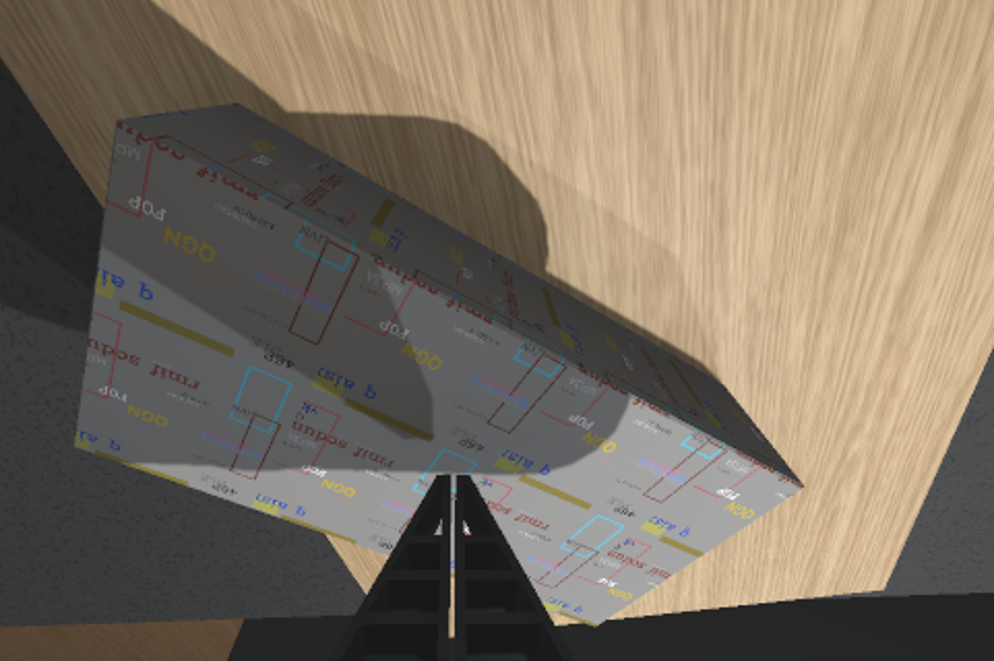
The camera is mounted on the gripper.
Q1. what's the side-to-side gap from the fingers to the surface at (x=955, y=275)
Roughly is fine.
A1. right by 7 inches

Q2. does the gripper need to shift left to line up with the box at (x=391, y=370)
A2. yes

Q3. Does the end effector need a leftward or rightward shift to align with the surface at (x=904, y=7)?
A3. right

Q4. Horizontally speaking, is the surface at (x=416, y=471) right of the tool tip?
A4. no

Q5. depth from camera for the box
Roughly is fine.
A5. about 4 inches

